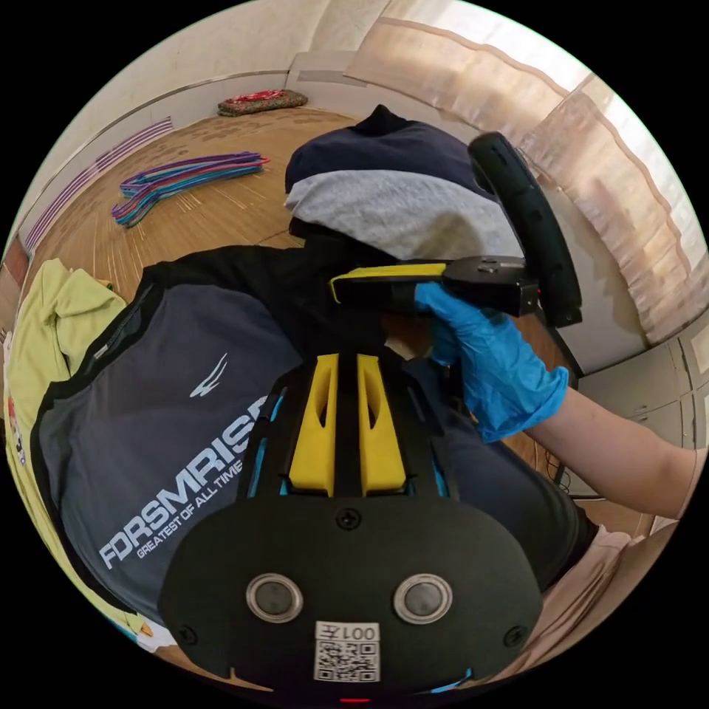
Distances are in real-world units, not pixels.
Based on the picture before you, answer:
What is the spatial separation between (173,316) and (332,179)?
0.230 m

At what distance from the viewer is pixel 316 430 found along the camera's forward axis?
7.6 centimetres

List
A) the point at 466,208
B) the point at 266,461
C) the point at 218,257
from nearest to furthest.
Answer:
the point at 266,461 < the point at 466,208 < the point at 218,257

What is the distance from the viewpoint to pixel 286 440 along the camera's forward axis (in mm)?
72

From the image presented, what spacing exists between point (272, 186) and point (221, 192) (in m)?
0.106

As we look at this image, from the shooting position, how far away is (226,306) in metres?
0.190

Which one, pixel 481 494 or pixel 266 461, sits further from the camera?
pixel 481 494

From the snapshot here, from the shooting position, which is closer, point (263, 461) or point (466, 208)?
point (263, 461)

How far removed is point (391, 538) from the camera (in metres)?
0.042

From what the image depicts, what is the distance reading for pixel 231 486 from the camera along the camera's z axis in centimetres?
13.0

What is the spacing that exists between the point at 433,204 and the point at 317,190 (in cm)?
13.0

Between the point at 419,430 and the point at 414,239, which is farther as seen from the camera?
the point at 414,239

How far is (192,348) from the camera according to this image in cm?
16.6

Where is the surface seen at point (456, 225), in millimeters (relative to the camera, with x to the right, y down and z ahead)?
(94, -127, 162)

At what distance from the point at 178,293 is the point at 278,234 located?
0.524ft

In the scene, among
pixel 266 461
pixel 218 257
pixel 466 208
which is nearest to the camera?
pixel 266 461

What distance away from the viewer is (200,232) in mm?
230

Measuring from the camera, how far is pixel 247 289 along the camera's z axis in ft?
0.642

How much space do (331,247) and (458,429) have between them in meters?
0.238

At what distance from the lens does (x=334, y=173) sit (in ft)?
0.580

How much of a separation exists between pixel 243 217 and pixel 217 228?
0.149 feet

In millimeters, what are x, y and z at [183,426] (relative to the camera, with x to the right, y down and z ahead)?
(-150, 58, 136)

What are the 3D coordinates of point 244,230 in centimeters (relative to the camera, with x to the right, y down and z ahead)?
(-16.7, -19.1, 24.8)
